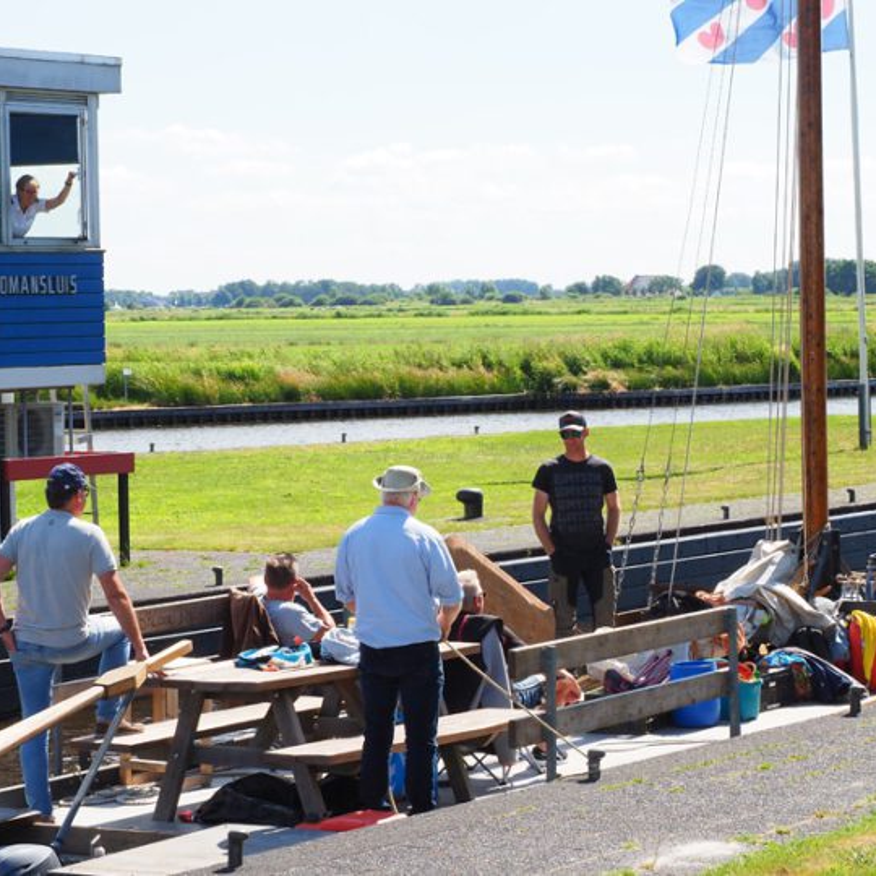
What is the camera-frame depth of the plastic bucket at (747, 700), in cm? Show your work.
Opposite edges: (742, 680), (742, 723)
True size across the view ~ 26.7 cm
Apparent size = 723 - 680 = 43 px
Focal length ~ 2080 px
Depth = focal length * true size / apparent size = 2080 * 26.7 / 43 = 1291.5 cm
